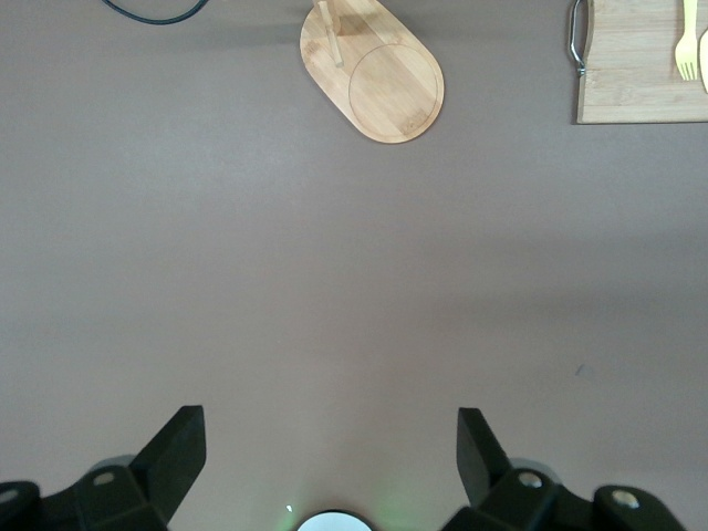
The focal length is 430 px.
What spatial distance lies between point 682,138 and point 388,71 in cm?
41.1

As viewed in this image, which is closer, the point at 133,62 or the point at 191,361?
the point at 133,62

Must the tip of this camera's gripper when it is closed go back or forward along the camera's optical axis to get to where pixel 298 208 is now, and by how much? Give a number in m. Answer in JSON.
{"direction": "forward", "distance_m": 0.459}

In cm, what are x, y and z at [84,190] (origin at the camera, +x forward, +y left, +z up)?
(63.3, 40.6, 11.8)

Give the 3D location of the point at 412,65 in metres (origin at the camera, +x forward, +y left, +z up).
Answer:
(0.571, -0.073, 0.274)

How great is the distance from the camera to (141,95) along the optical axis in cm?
60.5

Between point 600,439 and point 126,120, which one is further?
point 600,439

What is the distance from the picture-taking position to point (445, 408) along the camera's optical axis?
26.39 inches

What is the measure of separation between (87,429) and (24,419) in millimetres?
107

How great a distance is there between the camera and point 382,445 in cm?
68.7

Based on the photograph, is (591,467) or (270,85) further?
(591,467)

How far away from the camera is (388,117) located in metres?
0.59

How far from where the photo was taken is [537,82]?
1.892ft

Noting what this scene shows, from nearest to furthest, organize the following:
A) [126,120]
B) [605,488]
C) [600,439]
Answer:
1. [605,488]
2. [126,120]
3. [600,439]

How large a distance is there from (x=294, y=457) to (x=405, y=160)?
50.0cm

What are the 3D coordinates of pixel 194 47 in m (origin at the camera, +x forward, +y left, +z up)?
(0.589, 0.226, 0.309)

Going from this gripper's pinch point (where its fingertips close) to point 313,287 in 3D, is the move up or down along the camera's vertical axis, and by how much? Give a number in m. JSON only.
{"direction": "up", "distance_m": 0.037}

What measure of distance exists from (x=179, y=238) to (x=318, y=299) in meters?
0.23

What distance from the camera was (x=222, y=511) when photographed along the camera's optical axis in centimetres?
72.5

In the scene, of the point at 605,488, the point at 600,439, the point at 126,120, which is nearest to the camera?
the point at 605,488

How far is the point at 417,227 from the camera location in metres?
0.62

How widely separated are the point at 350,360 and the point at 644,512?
582mm

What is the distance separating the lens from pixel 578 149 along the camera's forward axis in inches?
23.23

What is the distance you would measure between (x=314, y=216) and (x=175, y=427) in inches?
20.06

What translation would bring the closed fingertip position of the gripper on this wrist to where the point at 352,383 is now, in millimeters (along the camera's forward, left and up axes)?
(505, -2, -114)

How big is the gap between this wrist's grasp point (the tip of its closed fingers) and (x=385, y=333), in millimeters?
492

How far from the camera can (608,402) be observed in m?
0.66
